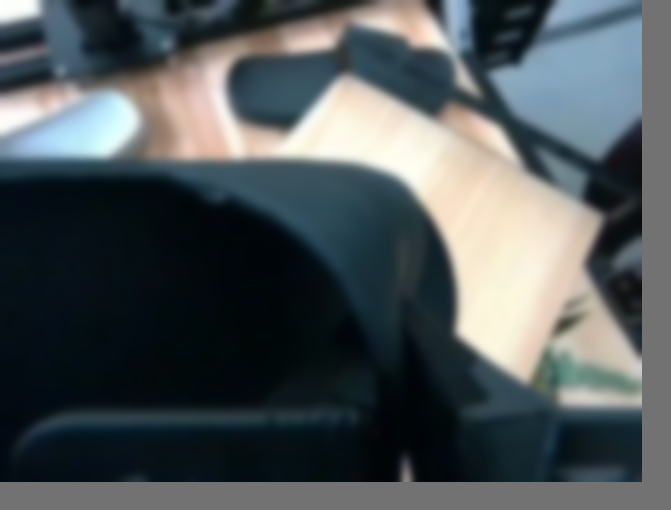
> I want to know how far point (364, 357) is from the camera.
roughly 0.072 meters
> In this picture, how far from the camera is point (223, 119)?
roughly 0.471 meters
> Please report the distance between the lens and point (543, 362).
roughly 0.311 meters
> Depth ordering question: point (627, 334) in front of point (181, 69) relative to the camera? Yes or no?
yes
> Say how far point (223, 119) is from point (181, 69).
roughly 0.084 meters
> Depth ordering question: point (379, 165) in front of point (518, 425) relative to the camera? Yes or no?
no
